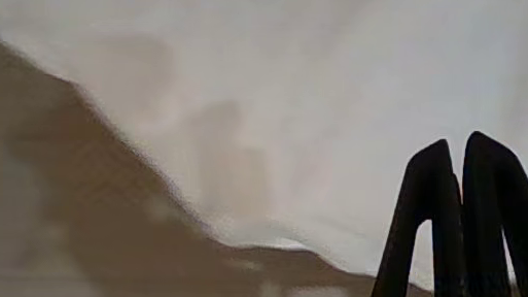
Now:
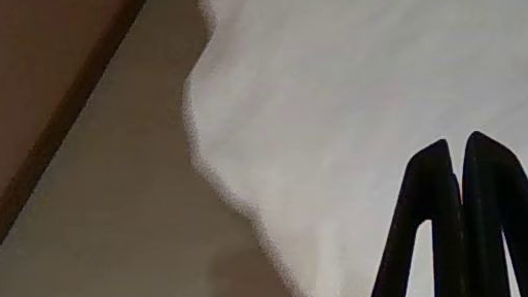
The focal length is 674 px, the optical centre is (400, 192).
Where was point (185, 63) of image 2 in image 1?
out of view
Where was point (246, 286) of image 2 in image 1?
[100, 146]
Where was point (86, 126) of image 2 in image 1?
out of view
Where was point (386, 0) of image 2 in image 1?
out of view
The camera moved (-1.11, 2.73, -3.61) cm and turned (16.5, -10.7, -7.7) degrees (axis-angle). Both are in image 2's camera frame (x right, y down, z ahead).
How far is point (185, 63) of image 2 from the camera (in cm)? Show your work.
Match in image 1: out of view, so can't triangulate
Estimated depth ≈ 122.2 cm
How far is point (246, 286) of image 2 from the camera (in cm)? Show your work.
Match in image 1: (100, 146)
Lens distortion: small
With the camera's turn undone = (100, 146) rotated by (-16.5, 10.7, 7.7) degrees = (234, 309)
Disparity in y = 309 - 286 = 23 px
Pixels from centre = 309 - 192 = 117 px
Depth = (focal length × move down - pixels from centre × move ahead) / disparity = (674 × 2.73 - 117 × (-3.61)) / 23 = (1840.02 - (-422.37)) / 23 = 2262.39 / 23 = 98.4 cm
